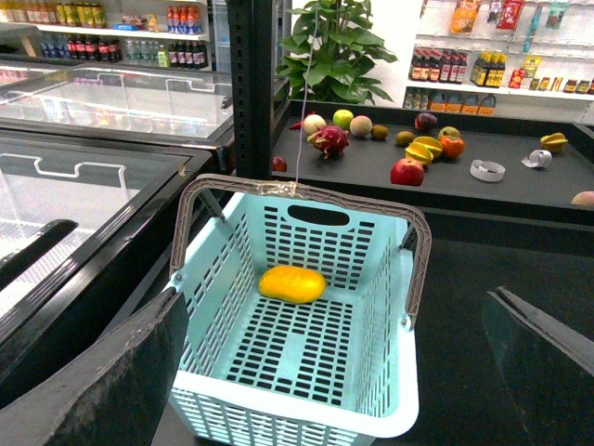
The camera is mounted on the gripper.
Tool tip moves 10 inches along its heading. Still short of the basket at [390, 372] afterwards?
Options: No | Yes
No
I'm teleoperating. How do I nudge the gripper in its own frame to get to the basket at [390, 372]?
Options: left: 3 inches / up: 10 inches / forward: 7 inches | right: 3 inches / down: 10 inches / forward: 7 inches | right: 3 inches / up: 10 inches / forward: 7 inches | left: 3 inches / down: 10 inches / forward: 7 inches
right: 3 inches / down: 10 inches / forward: 7 inches
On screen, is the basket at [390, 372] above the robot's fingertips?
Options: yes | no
no
